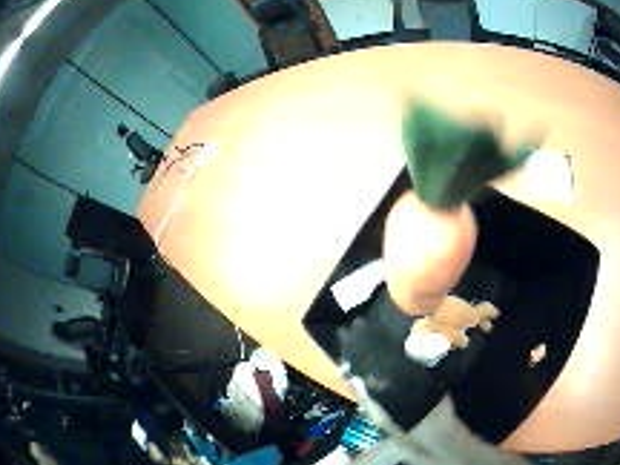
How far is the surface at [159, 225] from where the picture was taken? approximately 128 centimetres
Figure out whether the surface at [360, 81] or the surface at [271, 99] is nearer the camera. the surface at [360, 81]
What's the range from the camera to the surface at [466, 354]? approximately 35 centimetres
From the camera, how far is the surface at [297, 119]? approximately 92 centimetres
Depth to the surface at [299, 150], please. approximately 82 centimetres
